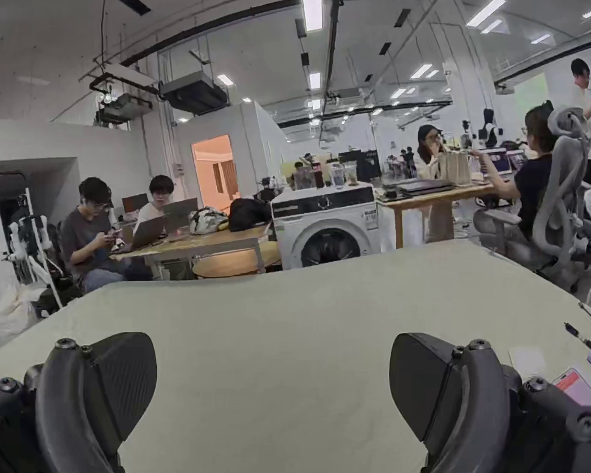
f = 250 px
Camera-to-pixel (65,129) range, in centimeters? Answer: 317 centimeters
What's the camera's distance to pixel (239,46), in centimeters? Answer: 569 centimeters
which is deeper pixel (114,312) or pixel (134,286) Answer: Pixel (134,286)
